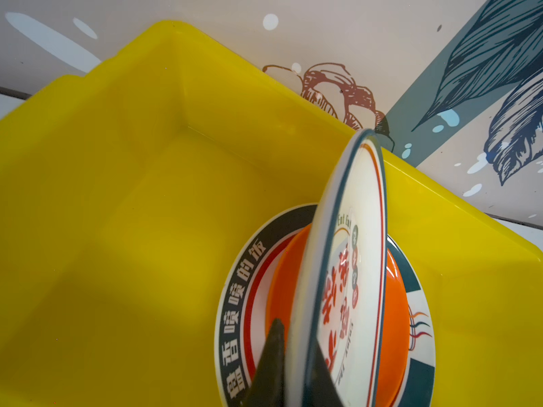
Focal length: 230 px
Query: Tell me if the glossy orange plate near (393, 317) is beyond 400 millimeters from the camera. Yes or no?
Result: no
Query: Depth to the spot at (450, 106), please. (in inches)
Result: The depth of the spot at (450, 106) is 7.9 inches.
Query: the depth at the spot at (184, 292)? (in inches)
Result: The camera sees the spot at (184, 292) at a depth of 7.6 inches.
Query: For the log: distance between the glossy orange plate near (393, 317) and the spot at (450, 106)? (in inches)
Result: The real-world distance between the glossy orange plate near (393, 317) and the spot at (450, 106) is approximately 7.5 inches.
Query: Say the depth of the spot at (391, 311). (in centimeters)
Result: In this image, the depth of the spot at (391, 311) is roughly 19.9 centimeters.
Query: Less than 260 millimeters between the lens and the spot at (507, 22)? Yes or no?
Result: yes
